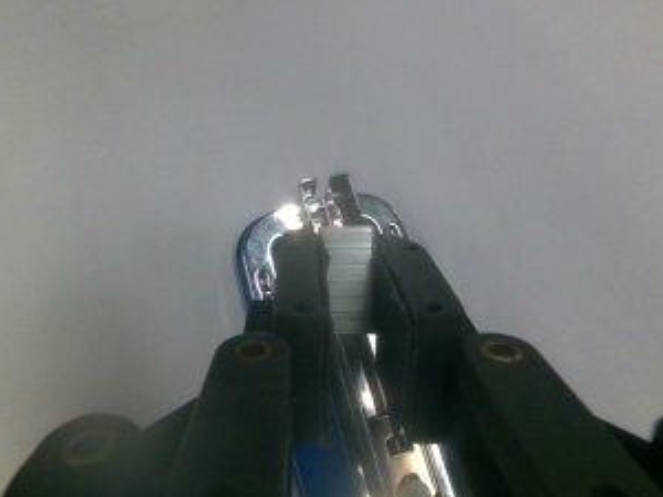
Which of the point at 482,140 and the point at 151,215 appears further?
the point at 482,140

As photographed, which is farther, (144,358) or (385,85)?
(385,85)

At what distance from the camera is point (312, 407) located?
7.4cm

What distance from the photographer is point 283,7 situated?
20.6 cm

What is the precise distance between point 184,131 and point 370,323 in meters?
0.123

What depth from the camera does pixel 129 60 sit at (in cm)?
19.0

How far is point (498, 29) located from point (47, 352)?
8.56 inches

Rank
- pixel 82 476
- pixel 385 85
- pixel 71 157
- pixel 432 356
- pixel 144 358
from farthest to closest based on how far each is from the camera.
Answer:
pixel 385 85
pixel 71 157
pixel 144 358
pixel 432 356
pixel 82 476

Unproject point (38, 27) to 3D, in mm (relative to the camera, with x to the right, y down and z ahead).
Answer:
(-123, -93, 193)

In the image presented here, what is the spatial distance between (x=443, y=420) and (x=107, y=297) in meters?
0.122

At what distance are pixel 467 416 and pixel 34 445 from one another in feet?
0.438

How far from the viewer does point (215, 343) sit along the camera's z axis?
154 mm

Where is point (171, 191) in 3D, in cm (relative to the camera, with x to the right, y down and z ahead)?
(-5.8, -2.1, 17.2)

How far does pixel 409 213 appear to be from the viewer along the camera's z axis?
0.177m

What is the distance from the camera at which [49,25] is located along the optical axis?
19.3 cm

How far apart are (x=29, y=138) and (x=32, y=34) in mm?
52

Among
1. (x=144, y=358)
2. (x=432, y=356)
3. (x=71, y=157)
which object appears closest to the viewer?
(x=432, y=356)

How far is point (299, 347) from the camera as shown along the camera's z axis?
75 millimetres

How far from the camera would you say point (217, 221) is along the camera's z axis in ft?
0.555

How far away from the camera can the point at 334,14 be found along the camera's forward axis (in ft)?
0.680

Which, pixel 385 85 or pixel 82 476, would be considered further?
pixel 385 85

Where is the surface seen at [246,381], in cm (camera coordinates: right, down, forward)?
(-1.1, 1.7, 6.2)

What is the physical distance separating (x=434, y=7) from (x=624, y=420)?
177mm
